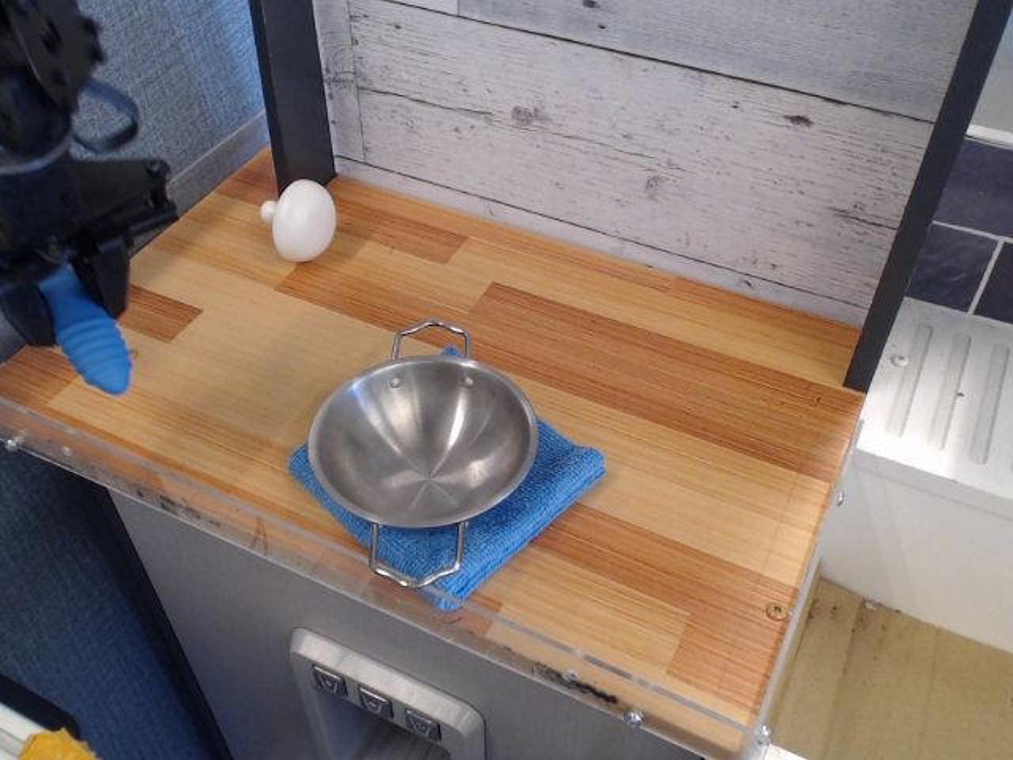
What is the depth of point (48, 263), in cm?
37.3
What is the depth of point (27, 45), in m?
0.278
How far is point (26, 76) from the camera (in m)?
0.296
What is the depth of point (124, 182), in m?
0.371
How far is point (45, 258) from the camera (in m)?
0.370
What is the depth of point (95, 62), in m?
0.327
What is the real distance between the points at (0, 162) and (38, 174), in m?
0.020
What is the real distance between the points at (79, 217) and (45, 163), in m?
0.041
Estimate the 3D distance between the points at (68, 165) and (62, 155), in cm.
1.4
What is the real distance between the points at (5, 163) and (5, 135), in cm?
0.9
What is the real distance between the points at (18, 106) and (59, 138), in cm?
2.2
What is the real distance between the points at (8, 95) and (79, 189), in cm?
7.4
